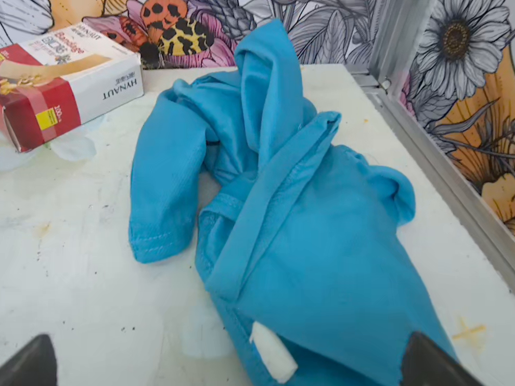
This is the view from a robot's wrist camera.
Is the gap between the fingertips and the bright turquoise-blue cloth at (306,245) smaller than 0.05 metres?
No
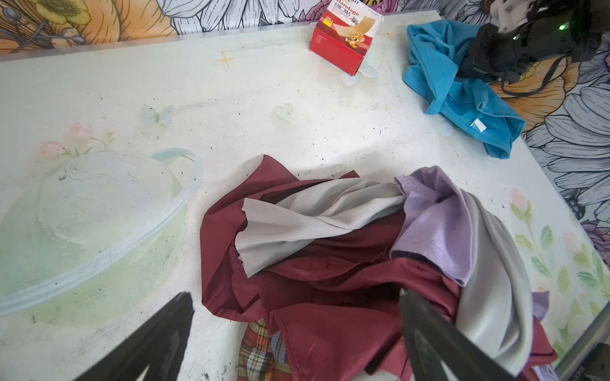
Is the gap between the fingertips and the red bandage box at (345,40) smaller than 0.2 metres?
No
